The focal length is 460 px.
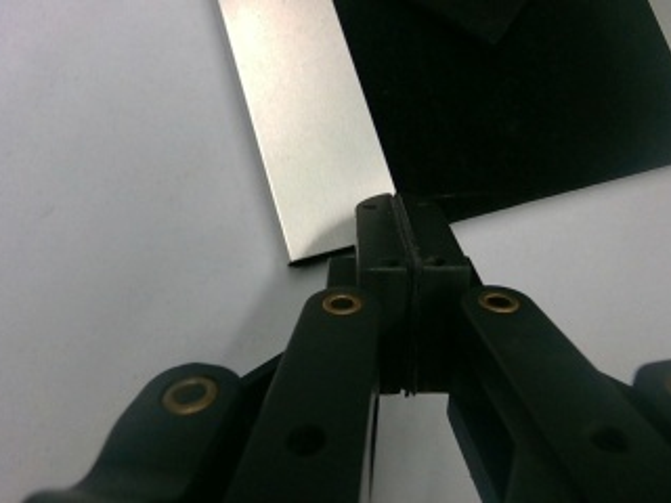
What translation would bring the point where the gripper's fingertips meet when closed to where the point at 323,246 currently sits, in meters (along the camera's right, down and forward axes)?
(-0.014, 0.003, 0.001)

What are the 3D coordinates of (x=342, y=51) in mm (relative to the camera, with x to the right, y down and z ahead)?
(2, -53, 121)

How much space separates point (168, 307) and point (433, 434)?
6.5 cm

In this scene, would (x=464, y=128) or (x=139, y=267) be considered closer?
(x=139, y=267)

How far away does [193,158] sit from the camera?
109mm

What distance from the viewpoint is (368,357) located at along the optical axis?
0.063 metres

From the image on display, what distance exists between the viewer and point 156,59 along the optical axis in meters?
0.113

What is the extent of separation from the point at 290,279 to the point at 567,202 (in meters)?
0.079

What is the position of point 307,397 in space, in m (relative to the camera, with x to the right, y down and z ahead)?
(-0.003, 0.018, 0.057)

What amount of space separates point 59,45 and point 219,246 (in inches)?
2.41

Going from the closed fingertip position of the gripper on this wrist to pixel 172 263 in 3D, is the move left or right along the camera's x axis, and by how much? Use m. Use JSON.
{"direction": "left", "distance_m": 0.047}

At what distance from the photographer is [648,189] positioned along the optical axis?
12.7cm

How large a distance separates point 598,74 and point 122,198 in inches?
5.41

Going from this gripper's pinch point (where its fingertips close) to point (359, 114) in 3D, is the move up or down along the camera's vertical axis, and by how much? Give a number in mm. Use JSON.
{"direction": "up", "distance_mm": 31}

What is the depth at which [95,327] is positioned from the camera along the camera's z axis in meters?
0.098

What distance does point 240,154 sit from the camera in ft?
0.363

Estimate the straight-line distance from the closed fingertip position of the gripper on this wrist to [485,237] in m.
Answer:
0.029

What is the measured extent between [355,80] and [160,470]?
0.332ft

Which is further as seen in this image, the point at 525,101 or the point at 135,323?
the point at 525,101

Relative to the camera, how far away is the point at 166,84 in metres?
0.112

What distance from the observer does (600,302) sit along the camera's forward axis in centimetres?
11.6

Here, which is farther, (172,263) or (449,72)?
(449,72)

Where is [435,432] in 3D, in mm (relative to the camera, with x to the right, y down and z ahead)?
(23, 41, 102)

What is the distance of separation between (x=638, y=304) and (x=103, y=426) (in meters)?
0.132

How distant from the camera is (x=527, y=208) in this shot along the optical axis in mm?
119
